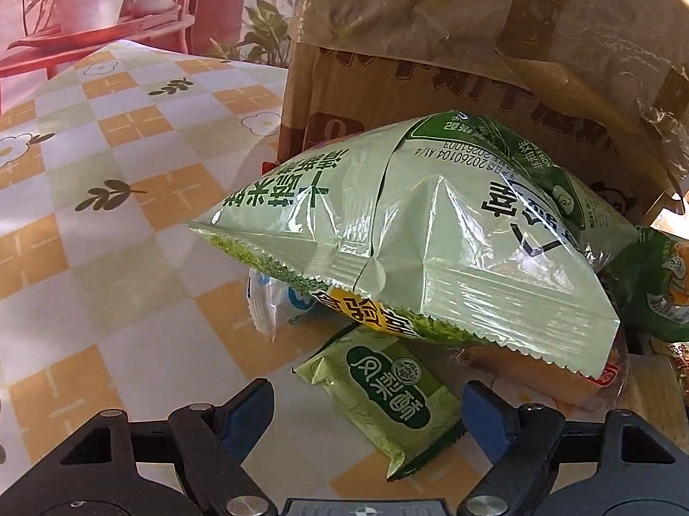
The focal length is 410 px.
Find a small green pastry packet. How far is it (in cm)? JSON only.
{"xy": [381, 385], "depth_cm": 16.5}
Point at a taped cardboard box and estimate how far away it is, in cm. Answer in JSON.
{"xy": [578, 20], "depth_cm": 16.1}
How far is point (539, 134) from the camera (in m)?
0.221
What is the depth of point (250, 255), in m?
0.135
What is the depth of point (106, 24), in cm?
49.5
